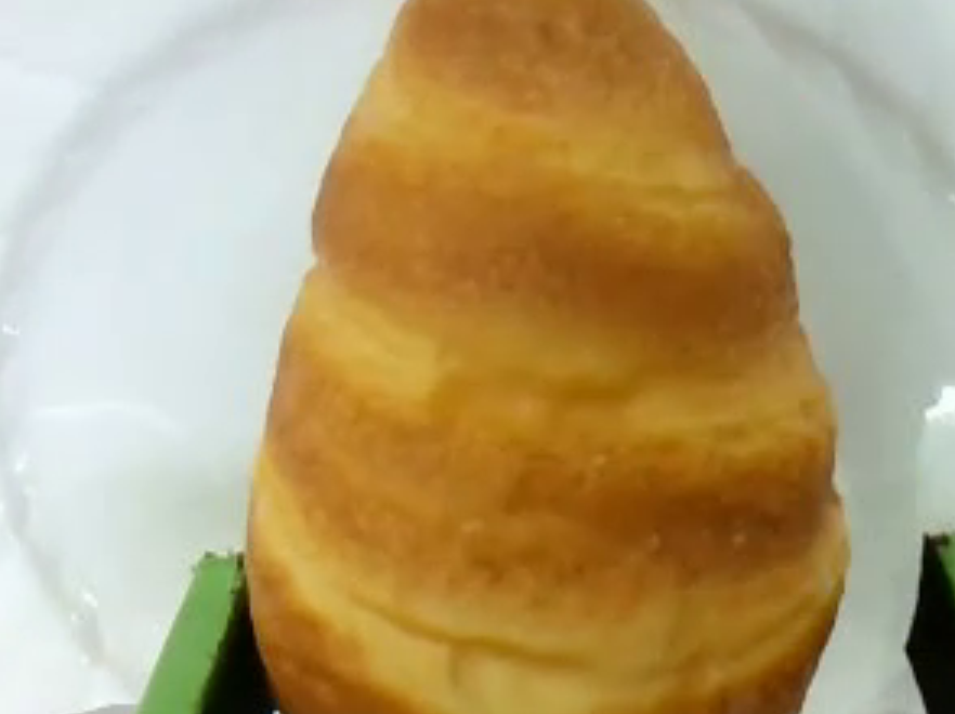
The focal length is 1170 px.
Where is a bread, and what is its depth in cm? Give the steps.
Position in the image: (540, 423)
Edges: (251, 502), (810, 353)
Size in pixels = √((810 - 251)² + (502 - 353)²) = 579 px
Actual size ≈ 5.8 cm
Distance from the camera = focal length · actual size / size in pixels = 1170 · 5.8 / 579 = 11.7 cm
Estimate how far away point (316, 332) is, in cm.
11.0
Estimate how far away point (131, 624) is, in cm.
16.3
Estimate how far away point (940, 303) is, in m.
0.134
